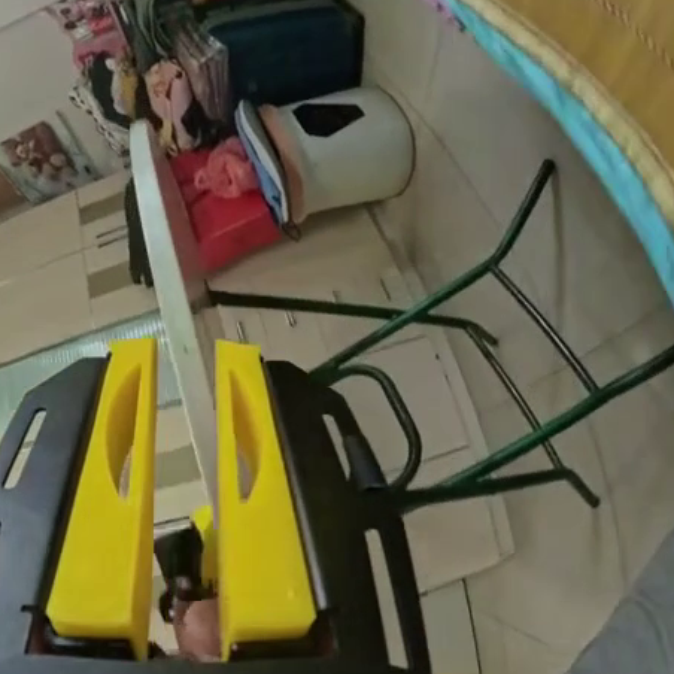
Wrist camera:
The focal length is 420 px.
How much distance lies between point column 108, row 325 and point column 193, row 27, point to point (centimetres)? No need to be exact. Approximately 129 centimetres.
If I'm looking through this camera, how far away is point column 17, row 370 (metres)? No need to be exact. 1.55 metres from the camera.
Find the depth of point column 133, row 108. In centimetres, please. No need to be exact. 144 centimetres.
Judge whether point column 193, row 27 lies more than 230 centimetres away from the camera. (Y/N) N
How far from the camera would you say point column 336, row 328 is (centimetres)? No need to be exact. 168 centimetres from the camera.
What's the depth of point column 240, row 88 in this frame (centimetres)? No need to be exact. Depth: 139 centimetres.
